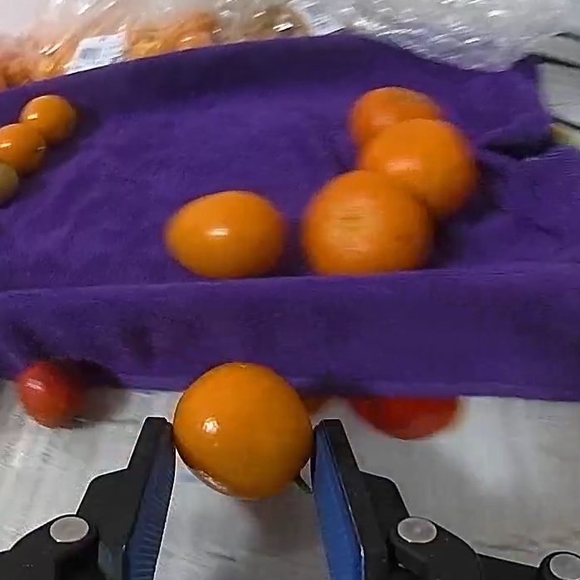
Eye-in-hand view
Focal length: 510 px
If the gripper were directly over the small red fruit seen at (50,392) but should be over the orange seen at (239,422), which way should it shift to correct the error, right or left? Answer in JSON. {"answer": "right"}
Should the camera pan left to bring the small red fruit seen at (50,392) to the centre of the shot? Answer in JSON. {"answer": "yes"}
